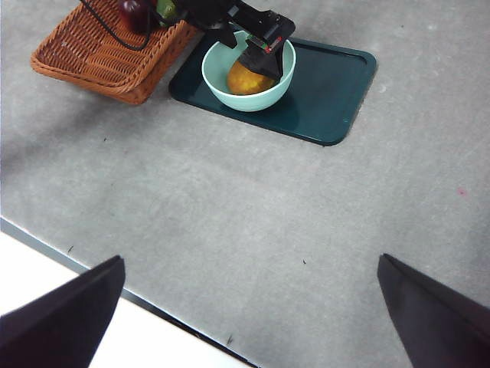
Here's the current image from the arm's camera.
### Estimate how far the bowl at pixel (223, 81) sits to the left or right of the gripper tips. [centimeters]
4 centimeters left

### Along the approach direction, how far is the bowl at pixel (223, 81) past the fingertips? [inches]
Approx. 15 inches

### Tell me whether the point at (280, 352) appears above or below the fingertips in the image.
Below

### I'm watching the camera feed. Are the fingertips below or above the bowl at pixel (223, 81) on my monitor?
Below

